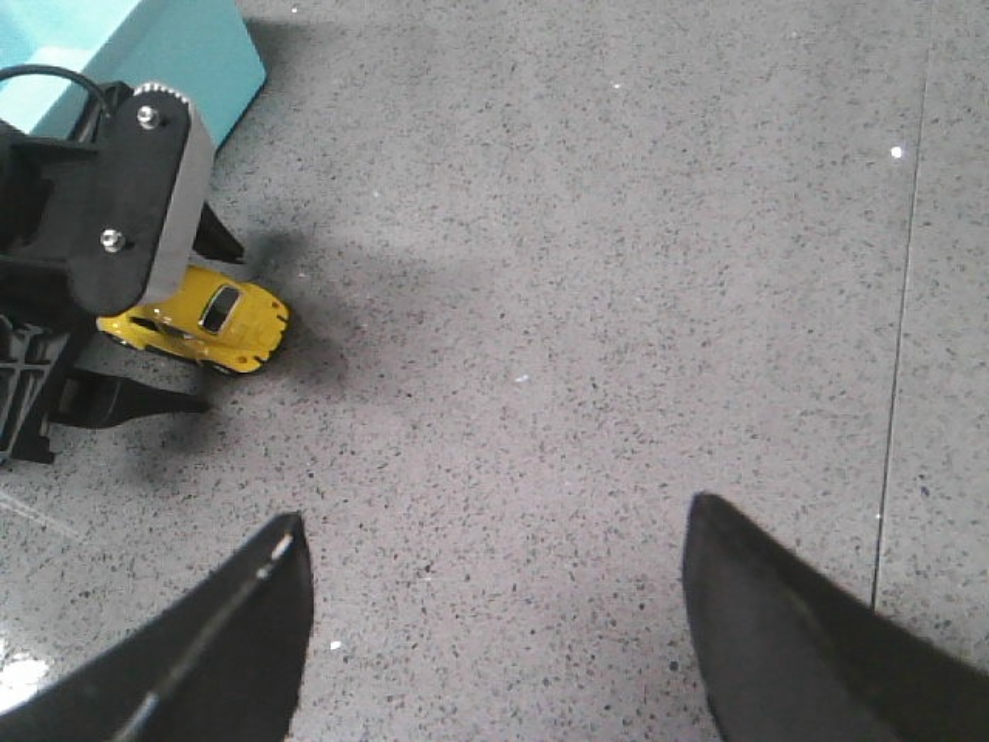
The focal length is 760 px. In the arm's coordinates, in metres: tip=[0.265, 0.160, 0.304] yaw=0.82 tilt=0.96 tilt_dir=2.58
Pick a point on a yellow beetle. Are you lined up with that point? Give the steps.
Yellow beetle: pixel (221, 323)
Where the gripper would land if it went straight down: (654, 724)
Error right in the image ≈ -0.180 m
Error up in the image ≈ 0.178 m
Image right, in the arm's axes = (cos(yaw), sin(yaw)) = (cos(0.82), sin(0.82)) = (0.682, 0.731)
Image up, in the arm's axes = (-sin(yaw), cos(yaw)) = (-0.731, 0.682)
Move = error right × image right + error up × image up = -0.180 × (0.682, 0.731) + 0.178 × (-0.731, 0.682) = (-0.253, -0.010) m
New position = tip + move = (0.265, 0.160) + (-0.253, -0.010) = (0.012, 0.150) m
Length of the move = √((-0.253)² + (-0.010)²) = 0.253 m
Lined up (within 0.02 m)? 0.253 ≥ 0.02, so no
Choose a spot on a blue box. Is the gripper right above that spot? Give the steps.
Blue box: pixel (187, 45)
Where the gripper would land if it went straight down: (654, 724)
Error right in the image ≈ -0.209 m
Error up in the image ≈ 0.347 m
Image right, in the arm's axes = (cos(yaw), sin(yaw)) = (cos(0.82), sin(0.82)) = (0.682, 0.731)
Image up, in the arm's axes = (-sin(yaw), cos(yaw)) = (-0.731, 0.682)
Move = error right × image right + error up × image up = -0.209 × (0.682, 0.731) + 0.347 × (-0.731, 0.682) = (-0.396, 0.084) m
New position = tip + move = (0.265, 0.160) + (-0.396, 0.084) = (-0.131, 0.244) m
Length of the move = √((-0.396)² + 0.084²) = 0.405 m
Lined up (within 0.02 m)? 0.405 ≥ 0.02, so no
